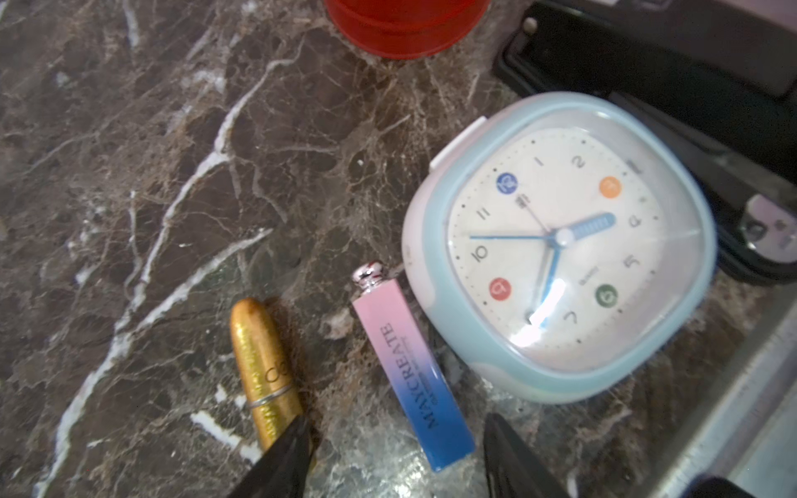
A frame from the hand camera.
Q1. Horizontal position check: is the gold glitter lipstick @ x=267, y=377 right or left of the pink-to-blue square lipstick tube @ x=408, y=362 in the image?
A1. Left

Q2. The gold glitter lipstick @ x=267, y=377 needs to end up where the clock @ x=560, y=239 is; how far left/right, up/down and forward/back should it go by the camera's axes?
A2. Right 11.1 cm, then up 5.4 cm, then back 2.2 cm

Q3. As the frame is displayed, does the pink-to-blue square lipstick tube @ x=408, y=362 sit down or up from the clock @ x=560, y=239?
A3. Down

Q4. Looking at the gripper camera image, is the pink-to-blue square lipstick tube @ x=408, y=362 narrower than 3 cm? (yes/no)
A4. Yes

